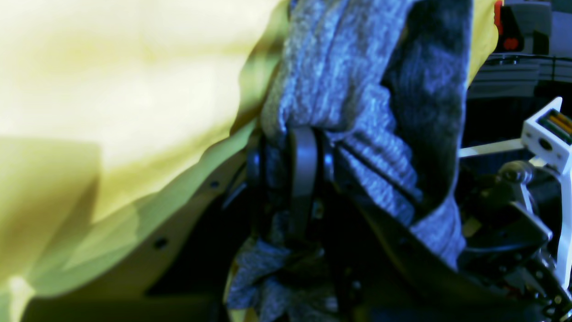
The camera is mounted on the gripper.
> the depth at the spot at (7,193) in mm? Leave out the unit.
72
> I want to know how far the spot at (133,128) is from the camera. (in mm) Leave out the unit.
88
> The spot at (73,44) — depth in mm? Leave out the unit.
75
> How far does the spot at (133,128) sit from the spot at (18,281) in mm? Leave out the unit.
59
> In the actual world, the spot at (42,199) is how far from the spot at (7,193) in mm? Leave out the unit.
8
